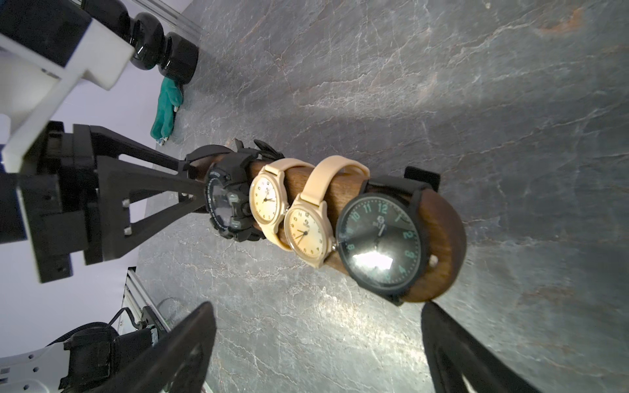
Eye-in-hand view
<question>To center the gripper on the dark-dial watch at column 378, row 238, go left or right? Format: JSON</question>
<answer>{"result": "right"}</answer>
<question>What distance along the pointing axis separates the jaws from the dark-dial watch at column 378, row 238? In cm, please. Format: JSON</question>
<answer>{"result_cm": 1.3}</answer>
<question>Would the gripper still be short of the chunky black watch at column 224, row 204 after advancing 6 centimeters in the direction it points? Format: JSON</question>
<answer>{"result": true}</answer>
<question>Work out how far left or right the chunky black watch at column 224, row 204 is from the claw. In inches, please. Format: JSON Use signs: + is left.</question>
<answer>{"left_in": 2.7}</answer>
